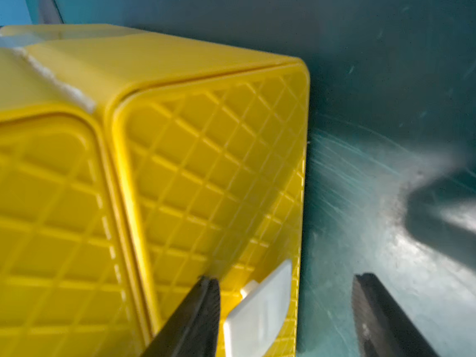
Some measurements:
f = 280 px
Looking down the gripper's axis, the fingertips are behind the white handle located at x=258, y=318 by 0.5 cm.
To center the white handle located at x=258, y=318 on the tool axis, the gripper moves 1.3 cm to the left and 1.8 cm down.
